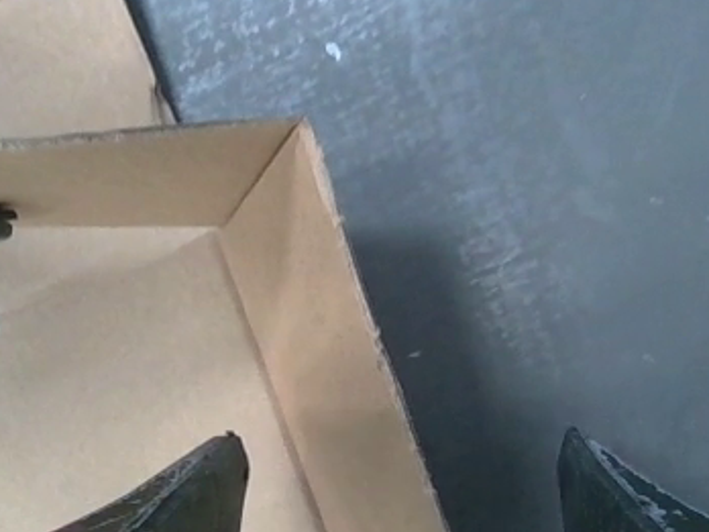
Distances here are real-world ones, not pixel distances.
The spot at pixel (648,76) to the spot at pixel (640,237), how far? 2.9 centimetres
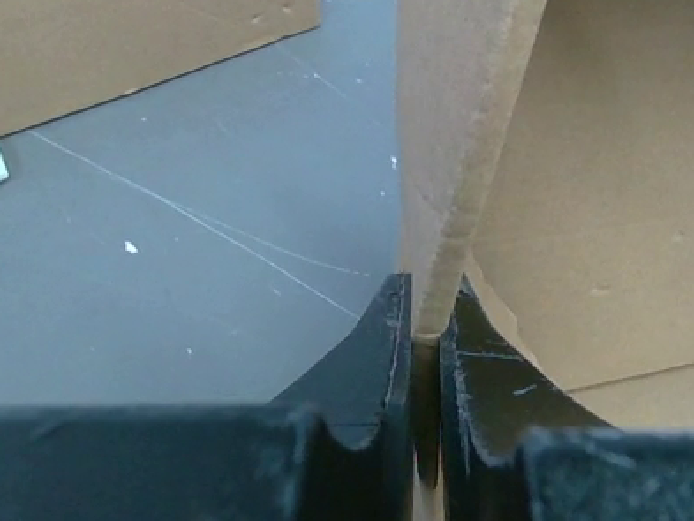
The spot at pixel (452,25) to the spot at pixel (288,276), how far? 18.4 centimetres
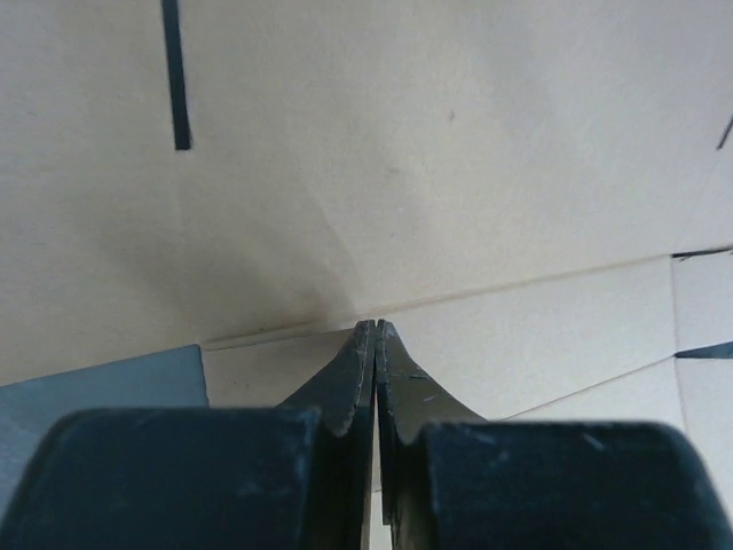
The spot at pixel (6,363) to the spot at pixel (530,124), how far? 19.7 centimetres
